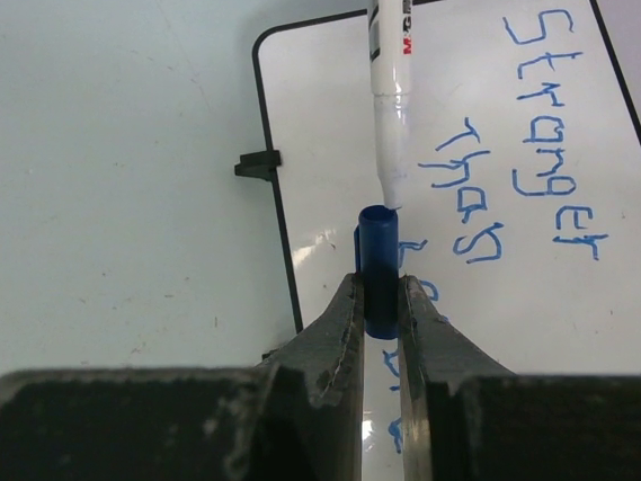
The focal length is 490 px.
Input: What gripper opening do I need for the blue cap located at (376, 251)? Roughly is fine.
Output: 1 cm
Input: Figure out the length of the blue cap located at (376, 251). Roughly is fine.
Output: 4 cm
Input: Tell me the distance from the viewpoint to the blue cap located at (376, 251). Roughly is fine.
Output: 14 cm
